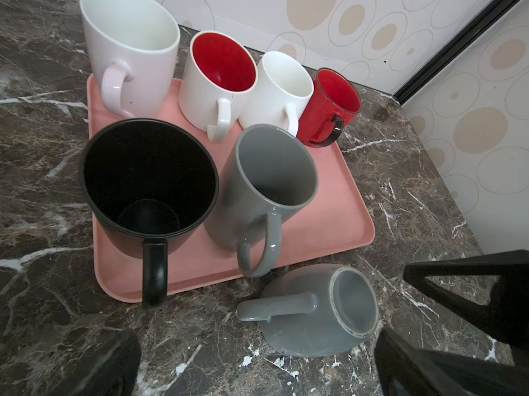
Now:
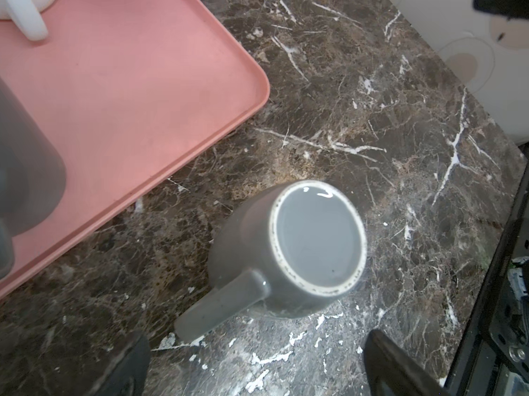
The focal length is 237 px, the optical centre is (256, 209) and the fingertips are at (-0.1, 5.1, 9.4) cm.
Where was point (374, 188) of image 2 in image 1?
[425, 339]
